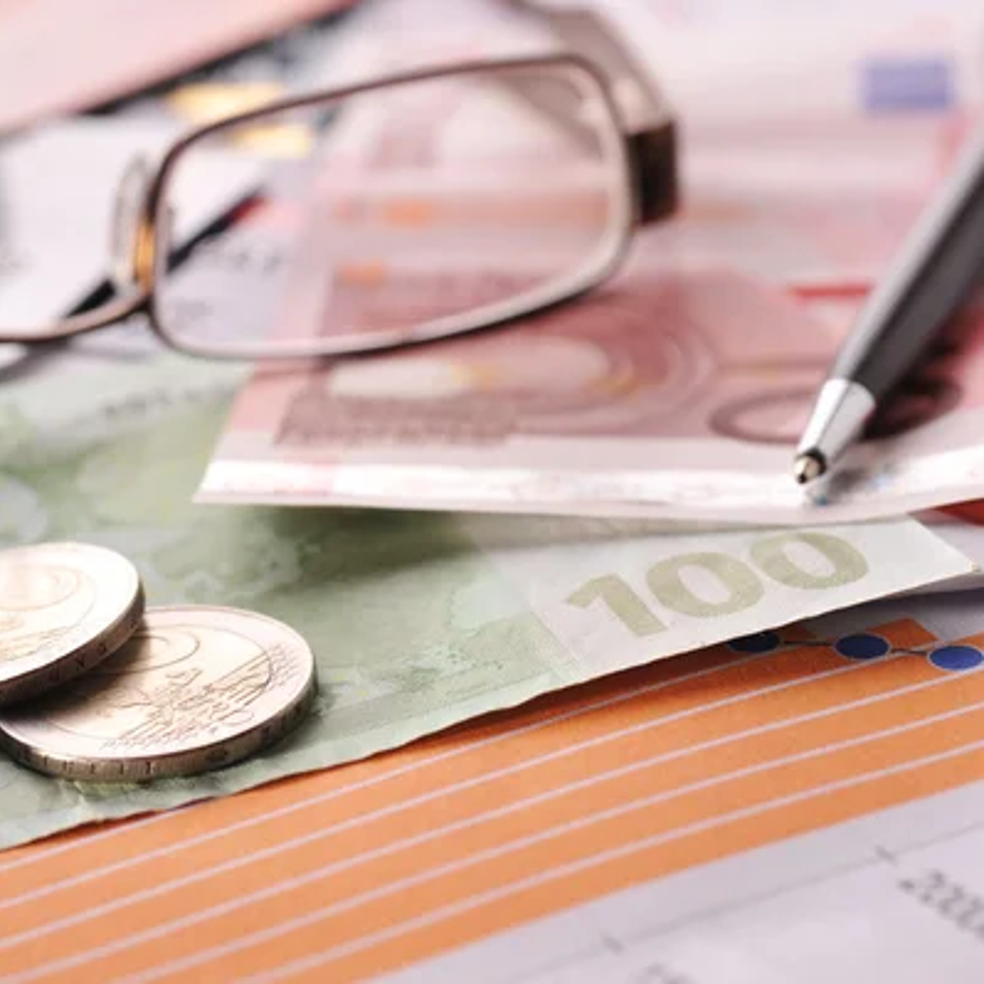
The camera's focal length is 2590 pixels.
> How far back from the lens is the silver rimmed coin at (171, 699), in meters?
0.205 m.
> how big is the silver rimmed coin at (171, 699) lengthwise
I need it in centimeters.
2.5 cm.
